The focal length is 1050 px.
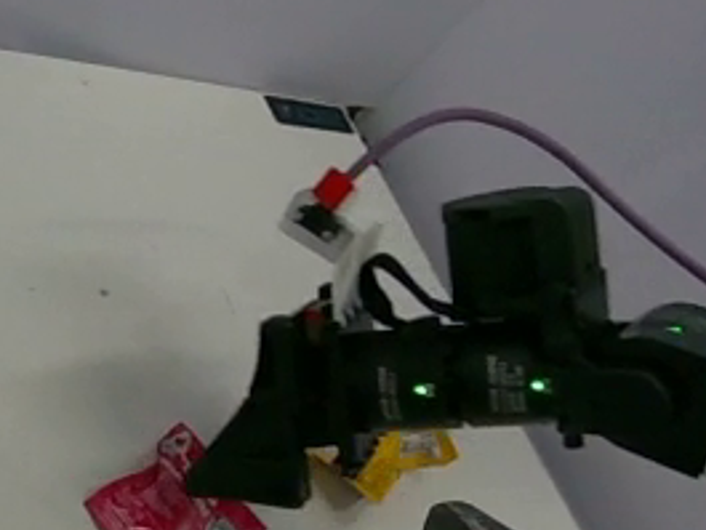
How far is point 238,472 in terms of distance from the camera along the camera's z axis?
1.855ft

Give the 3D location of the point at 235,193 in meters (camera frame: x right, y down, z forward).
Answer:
(-0.096, -0.057, 0.859)

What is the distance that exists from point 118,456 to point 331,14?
0.480 metres

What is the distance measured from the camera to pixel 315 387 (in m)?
0.557

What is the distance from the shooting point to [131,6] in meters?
0.813

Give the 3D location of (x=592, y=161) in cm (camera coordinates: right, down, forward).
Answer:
(20.0, -8.5, 96.5)

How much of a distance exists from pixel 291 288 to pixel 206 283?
8.7cm

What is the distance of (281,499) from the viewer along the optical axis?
1.834ft

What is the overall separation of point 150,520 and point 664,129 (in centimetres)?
55.7

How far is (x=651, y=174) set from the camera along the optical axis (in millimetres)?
932

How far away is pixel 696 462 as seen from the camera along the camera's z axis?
50.2 cm

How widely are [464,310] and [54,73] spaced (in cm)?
41.1

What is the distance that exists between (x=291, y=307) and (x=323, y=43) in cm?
28.1

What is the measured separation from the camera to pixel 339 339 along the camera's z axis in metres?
0.555

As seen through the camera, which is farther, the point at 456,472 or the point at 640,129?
the point at 640,129

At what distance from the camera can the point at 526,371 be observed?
534mm

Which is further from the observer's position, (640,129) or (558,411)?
(640,129)

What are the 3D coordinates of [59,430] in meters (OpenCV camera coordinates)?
(-0.172, 0.096, 0.594)

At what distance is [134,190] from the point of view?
2.530 ft

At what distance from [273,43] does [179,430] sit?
41.5 centimetres

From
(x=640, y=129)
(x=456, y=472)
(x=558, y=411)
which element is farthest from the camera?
(x=640, y=129)

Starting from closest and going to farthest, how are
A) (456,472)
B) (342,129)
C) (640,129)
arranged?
(456,472)
(640,129)
(342,129)
